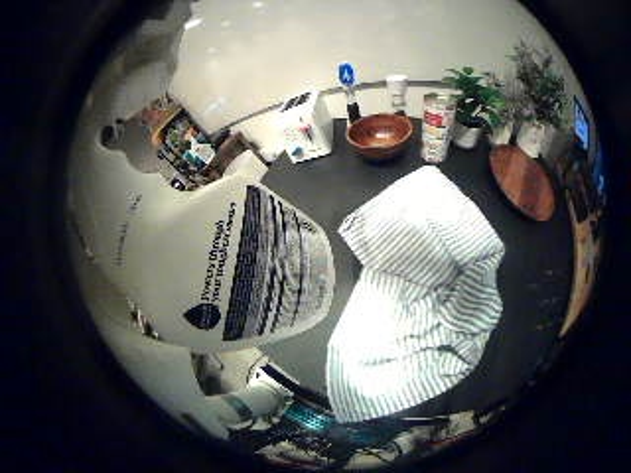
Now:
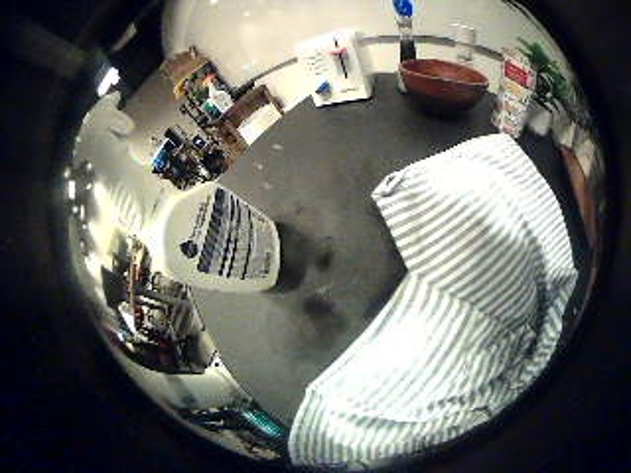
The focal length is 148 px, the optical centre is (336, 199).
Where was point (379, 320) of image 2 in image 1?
[353, 296]
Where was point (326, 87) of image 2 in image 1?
[298, 151]
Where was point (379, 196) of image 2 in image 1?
[342, 230]
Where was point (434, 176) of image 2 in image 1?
[373, 211]
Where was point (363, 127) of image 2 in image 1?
[330, 180]
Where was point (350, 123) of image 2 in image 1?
[320, 178]
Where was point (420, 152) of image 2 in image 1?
[366, 195]
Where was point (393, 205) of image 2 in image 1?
[351, 234]
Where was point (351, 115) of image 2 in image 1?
[320, 170]
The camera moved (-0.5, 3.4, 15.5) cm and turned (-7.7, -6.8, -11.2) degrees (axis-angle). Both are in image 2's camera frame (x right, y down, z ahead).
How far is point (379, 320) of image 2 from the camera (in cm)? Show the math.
Match in image 1: (353, 296)
Lens distortion: too large to triangulate
Estimated depth ≈ 11.2 cm
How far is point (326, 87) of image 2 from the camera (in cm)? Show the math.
Match in image 1: (298, 151)
Lens distortion: too large to triangulate
Estimated depth ≈ 32.3 cm
